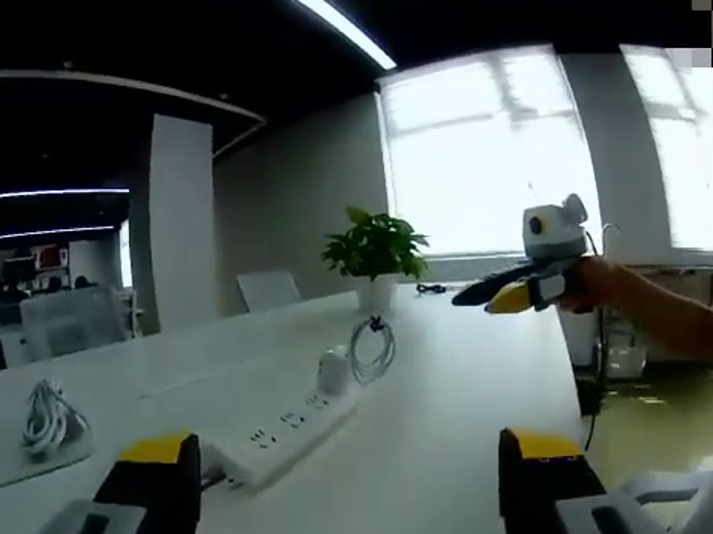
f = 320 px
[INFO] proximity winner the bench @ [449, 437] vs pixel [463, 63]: The bench @ [449, 437]
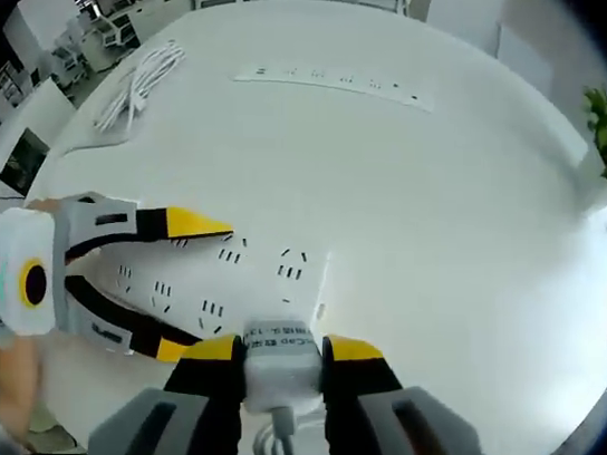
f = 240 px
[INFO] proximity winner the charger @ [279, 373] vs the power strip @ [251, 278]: The charger
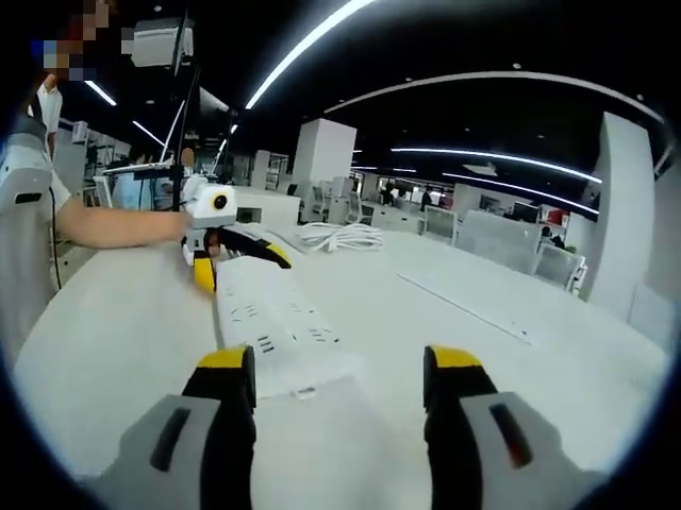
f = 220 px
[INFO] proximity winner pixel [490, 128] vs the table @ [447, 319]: The table @ [447, 319]
